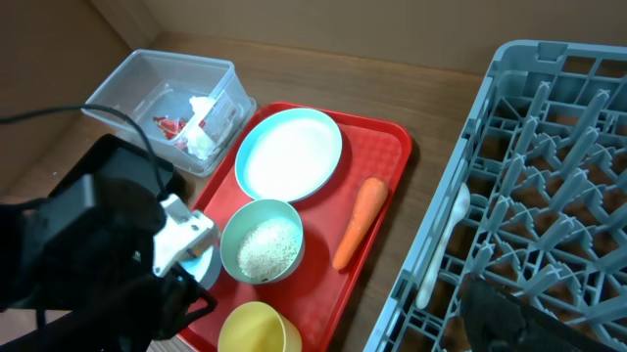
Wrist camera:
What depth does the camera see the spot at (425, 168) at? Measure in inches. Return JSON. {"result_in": 18}
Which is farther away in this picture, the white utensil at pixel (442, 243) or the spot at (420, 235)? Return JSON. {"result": "white utensil at pixel (442, 243)"}
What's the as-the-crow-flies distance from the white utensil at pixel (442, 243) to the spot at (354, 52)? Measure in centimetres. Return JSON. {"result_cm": 41}
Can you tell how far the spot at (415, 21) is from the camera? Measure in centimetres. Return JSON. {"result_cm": 48}
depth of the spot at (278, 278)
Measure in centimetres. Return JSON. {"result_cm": 40}
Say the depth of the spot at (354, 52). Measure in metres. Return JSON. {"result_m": 0.61}
